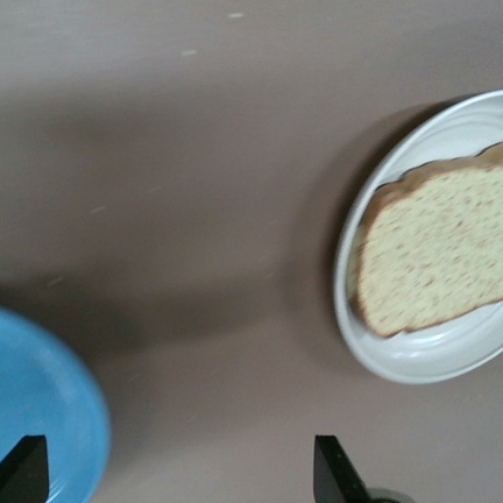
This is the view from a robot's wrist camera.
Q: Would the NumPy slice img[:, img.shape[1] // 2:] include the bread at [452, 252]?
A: yes
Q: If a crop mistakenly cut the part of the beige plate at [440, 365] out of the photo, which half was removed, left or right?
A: right
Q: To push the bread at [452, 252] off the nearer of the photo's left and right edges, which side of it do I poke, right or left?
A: left
